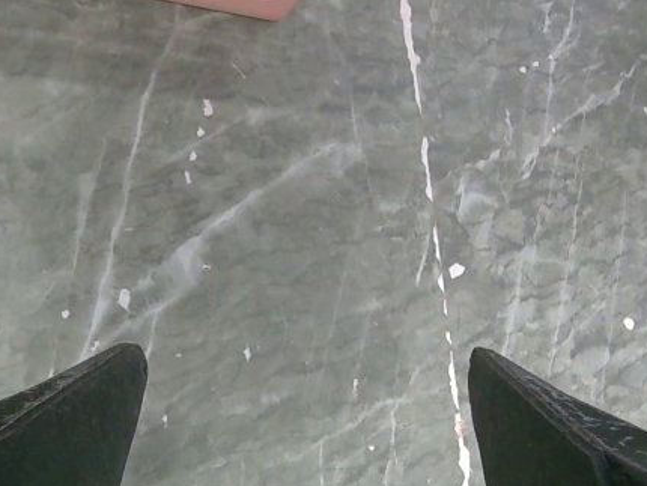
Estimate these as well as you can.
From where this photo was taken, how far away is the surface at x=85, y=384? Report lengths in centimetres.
11.3cm

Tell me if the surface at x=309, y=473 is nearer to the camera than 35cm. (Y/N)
Y

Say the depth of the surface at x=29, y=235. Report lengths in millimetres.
200mm

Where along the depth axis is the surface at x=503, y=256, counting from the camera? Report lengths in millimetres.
282mm

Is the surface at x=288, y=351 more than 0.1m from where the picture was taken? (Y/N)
Y

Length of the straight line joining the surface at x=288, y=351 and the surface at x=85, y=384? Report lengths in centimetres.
12.1cm

